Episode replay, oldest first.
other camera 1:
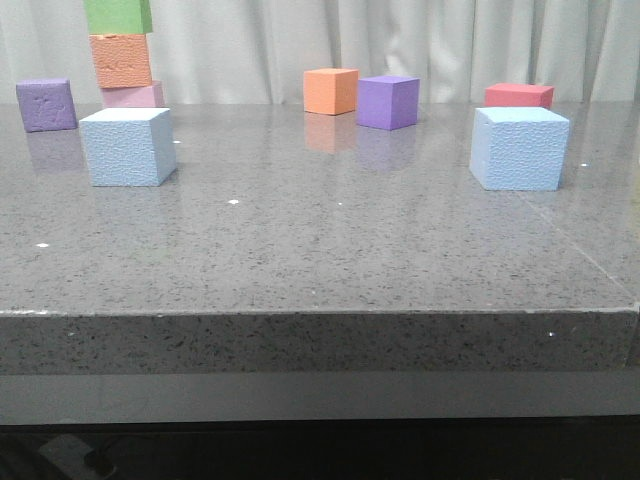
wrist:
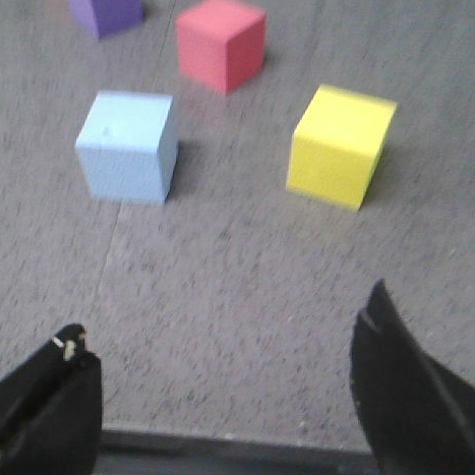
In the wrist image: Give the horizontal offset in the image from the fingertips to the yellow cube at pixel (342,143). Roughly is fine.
Right: 0.09 meters.
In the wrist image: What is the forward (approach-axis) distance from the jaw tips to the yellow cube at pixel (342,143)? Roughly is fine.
Roughly 0.25 meters.
